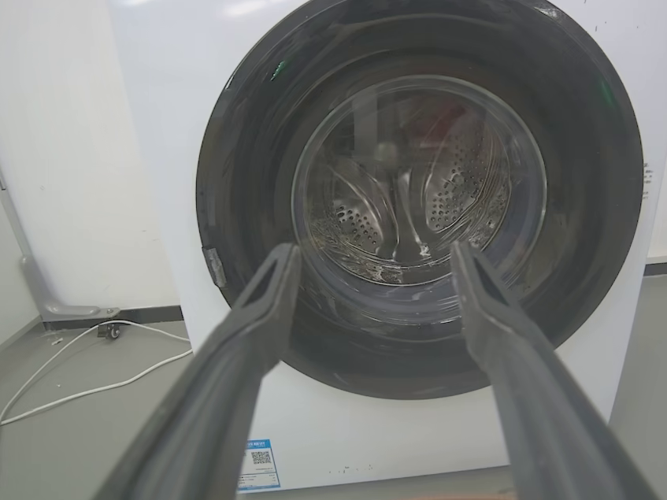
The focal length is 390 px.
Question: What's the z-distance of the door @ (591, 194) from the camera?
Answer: approximately 0.397 m

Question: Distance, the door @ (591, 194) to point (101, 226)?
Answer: approximately 1.159 m

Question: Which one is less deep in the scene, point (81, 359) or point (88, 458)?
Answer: point (88, 458)

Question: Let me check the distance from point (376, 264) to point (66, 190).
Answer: approximately 0.944 m

